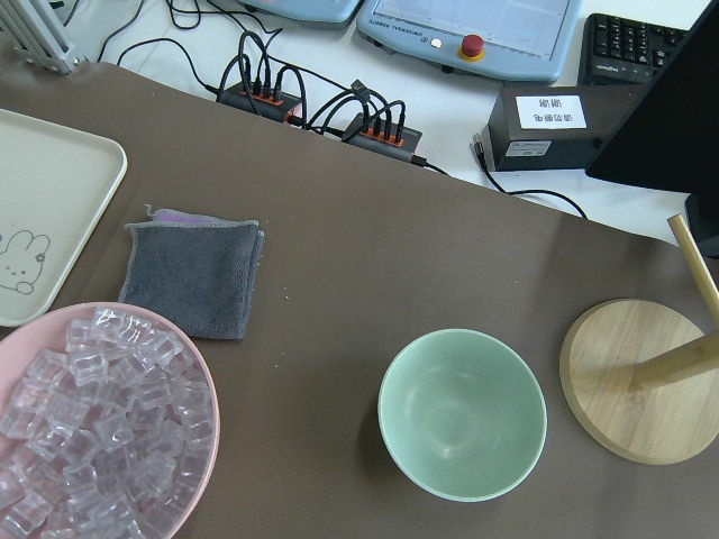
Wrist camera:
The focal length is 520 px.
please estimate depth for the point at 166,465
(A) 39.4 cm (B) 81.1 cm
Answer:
(A) 39.4 cm
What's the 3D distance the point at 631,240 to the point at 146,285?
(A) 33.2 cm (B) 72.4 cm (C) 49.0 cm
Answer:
(C) 49.0 cm
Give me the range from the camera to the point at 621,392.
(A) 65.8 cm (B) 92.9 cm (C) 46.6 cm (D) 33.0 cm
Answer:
(C) 46.6 cm
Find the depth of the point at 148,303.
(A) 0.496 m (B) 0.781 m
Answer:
(A) 0.496 m
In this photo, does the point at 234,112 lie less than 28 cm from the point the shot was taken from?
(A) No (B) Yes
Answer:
(A) No
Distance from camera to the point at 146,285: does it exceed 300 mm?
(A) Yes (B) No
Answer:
(A) Yes
